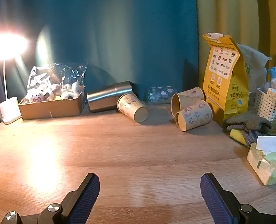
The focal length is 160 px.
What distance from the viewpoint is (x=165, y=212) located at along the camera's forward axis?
215 millimetres

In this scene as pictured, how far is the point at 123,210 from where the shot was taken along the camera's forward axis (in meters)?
0.22

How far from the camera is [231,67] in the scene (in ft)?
1.20

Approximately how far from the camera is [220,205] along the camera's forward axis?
7.0 cm

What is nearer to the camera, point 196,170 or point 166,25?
point 196,170

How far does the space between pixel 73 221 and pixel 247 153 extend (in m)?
0.39

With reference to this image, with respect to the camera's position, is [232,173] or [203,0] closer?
[232,173]

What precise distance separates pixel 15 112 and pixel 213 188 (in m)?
0.72

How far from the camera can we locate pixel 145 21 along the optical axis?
505 millimetres

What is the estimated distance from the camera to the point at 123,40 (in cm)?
54.0

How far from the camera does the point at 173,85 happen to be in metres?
0.60

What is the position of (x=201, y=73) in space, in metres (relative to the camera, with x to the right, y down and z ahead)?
(0.240, -0.155, 0.588)

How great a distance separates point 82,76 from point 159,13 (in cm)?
35.8

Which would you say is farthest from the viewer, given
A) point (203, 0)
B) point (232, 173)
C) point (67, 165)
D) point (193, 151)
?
point (203, 0)

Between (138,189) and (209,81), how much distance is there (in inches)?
15.27

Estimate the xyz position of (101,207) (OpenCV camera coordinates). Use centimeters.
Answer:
(-6.3, 15.2, 22.7)

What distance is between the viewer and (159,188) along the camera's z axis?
261 mm

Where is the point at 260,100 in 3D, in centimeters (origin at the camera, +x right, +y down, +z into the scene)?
(34.8, -4.4, 37.5)

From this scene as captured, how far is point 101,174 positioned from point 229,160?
0.27m

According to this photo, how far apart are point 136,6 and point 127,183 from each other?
21.02 inches

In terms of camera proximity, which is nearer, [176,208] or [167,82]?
[176,208]

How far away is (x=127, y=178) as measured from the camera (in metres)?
0.29

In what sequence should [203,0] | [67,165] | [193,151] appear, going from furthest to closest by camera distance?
[203,0], [193,151], [67,165]
